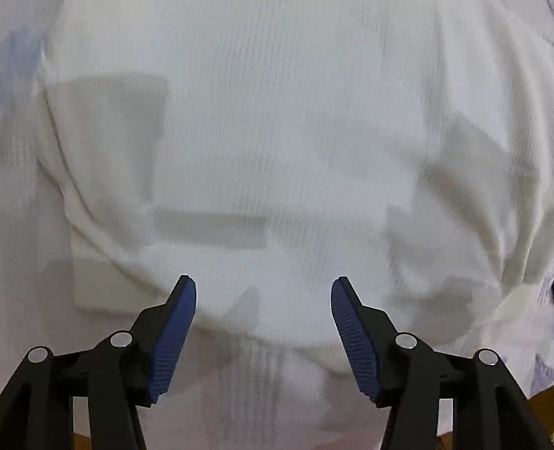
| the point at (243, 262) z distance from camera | 205 millimetres |
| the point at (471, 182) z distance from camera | 211 millimetres |
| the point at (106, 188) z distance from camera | 186 millimetres |
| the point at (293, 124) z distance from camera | 189 millimetres |
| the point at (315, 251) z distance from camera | 208 millimetres |
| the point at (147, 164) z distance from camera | 185 millimetres |
